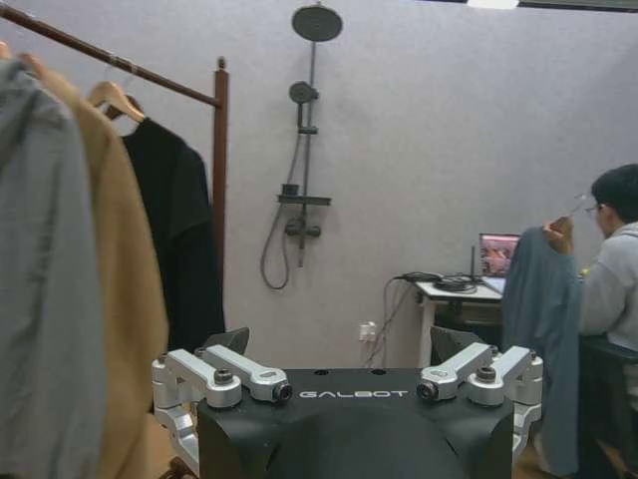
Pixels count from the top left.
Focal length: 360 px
Prompt: What is the direct line distance between the garment @ (181, 239) and pixel (412, 197)? Round it.
Response: 1.5 m

Prompt: Compute the depth of the garment @ (181, 239) in camera coordinates. Round it.
Response: 0.9 m

Prompt: What's the distance between pixel (379, 88) and pixel (289, 189)? Round it.
Response: 0.7 m

Prompt: Quick one: depth of pixel (476, 253)? Round it.
Response: 2.1 m

Prompt: I'd like to know which is nearer the camera: pixel (289, 189) or pixel (66, 215).
Response: Pixel (66, 215)

Prompt: closer one? pixel (412, 197) / pixel (52, 439)
Response: Pixel (52, 439)

